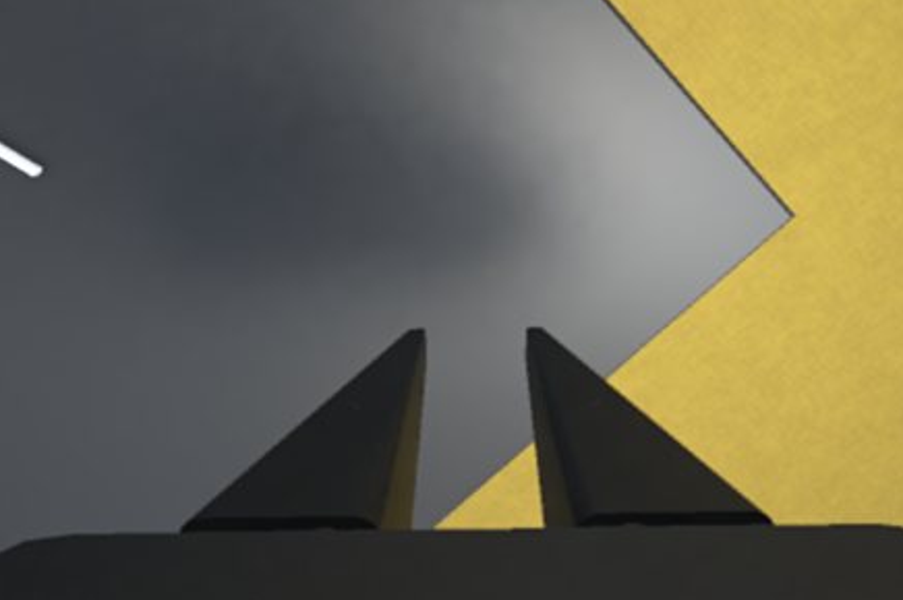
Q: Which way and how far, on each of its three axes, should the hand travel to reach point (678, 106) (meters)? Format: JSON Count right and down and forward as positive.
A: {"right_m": 0.069, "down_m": -0.042, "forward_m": 0.087}
